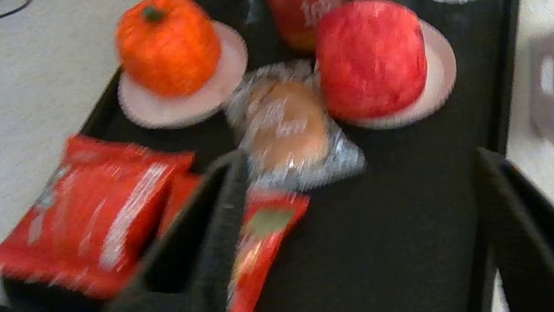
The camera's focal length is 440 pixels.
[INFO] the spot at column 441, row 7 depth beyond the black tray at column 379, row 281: 99 millimeters
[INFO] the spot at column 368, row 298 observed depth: 264 millimeters
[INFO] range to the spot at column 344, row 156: 298 millimeters
